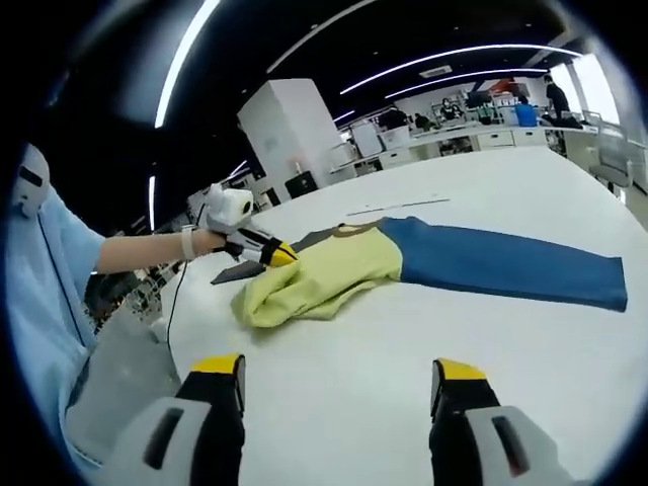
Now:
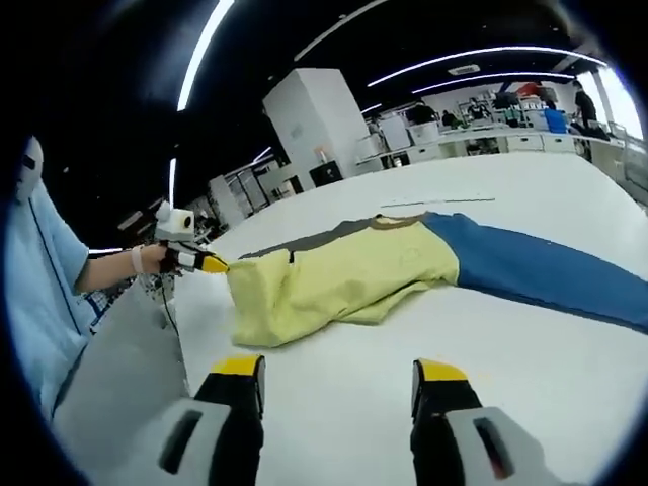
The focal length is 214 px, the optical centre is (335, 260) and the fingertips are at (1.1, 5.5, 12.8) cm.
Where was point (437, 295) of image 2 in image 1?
[383, 291]
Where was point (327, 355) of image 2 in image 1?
[289, 347]
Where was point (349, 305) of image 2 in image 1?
[308, 304]
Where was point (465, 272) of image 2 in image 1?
[408, 269]
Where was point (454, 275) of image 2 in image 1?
[397, 273]
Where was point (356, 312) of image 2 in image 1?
[311, 309]
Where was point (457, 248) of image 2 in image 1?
[404, 248]
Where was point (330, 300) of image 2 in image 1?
[291, 301]
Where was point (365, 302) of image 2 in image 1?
[319, 300]
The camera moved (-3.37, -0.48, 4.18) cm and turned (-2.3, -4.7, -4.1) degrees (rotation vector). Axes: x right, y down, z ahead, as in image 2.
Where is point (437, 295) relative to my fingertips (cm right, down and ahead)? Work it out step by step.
In image 1: (383, 291)
Lens distortion: too large to triangulate
Depth by eye ≈ 21.3 cm
Right of the camera ≈ 11.2 cm
Down from the camera ≈ 3.8 cm
From the fingertips = (right, down, depth) - fingertips = (11.2, 3.8, 21.3) - (1.1, 5.5, 12.8) = (10.1, -1.7, 8.5) cm
Between the fingers? no
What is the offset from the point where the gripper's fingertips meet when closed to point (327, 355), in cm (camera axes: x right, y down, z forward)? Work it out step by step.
In image 1: (289, 347)
Lens distortion: too large to triangulate
Depth by eye ≈ 20.2 cm
Right of the camera ≈ -0.8 cm
Down from the camera ≈ 9.7 cm
From the fingertips = (right, down, depth) - fingertips = (-0.8, 9.7, 20.2) - (1.1, 5.5, 12.8) = (-1.9, 4.2, 7.4) cm
Between the fingers? no
